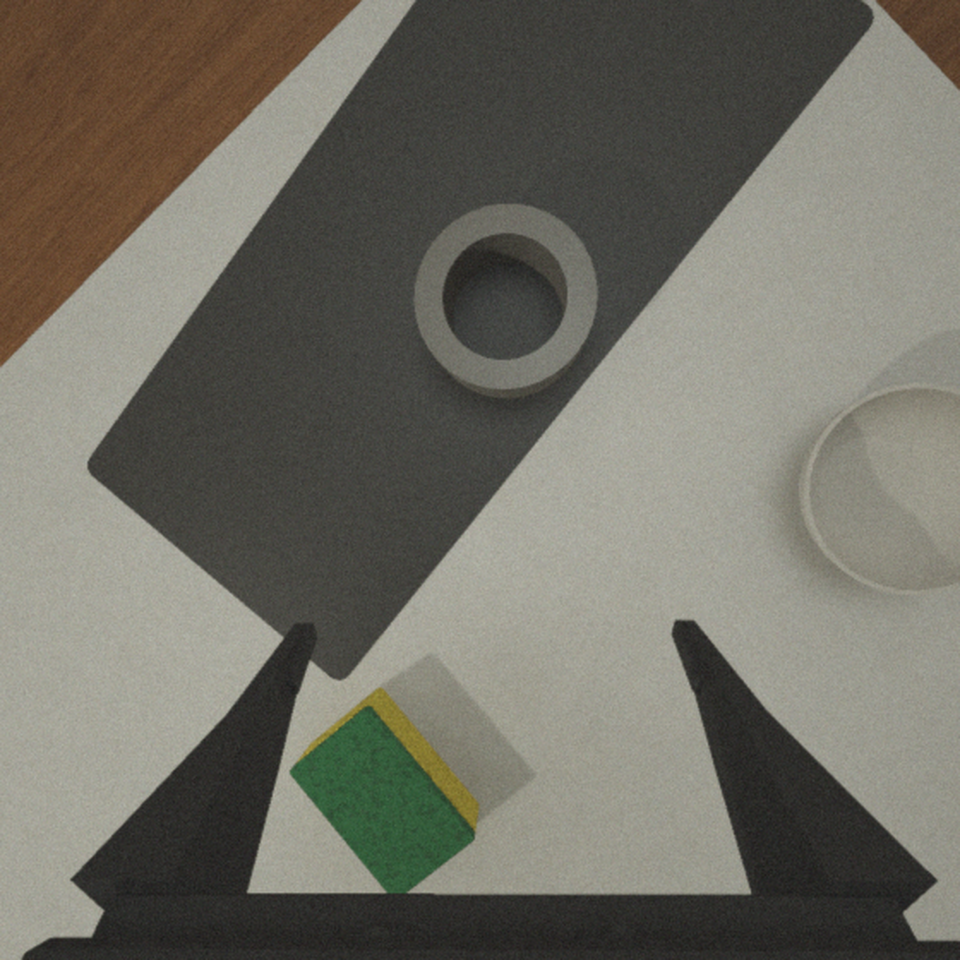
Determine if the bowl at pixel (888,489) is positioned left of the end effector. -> No.
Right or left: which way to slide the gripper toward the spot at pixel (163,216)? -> Left.
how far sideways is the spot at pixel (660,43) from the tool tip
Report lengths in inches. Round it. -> Right 4 in.
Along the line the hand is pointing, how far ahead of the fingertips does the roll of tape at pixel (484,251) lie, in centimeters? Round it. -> 27 cm.
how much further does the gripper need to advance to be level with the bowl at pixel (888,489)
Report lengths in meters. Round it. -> 0.19 m.
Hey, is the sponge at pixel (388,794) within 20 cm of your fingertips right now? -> No.
